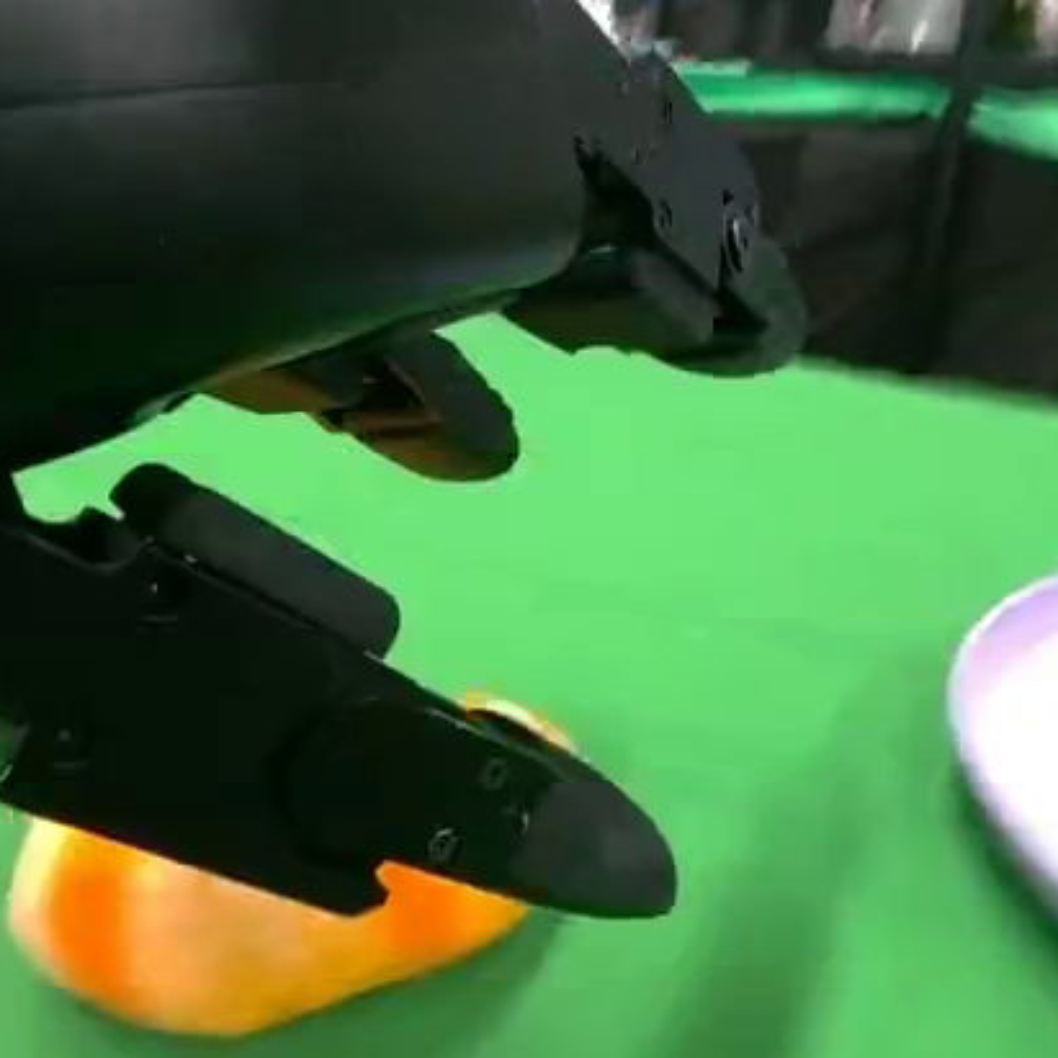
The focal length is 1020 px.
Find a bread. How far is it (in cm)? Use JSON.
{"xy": [202, 935], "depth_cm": 16.5}
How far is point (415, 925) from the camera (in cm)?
17.7
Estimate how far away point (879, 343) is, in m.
0.87
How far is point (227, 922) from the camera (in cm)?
16.6
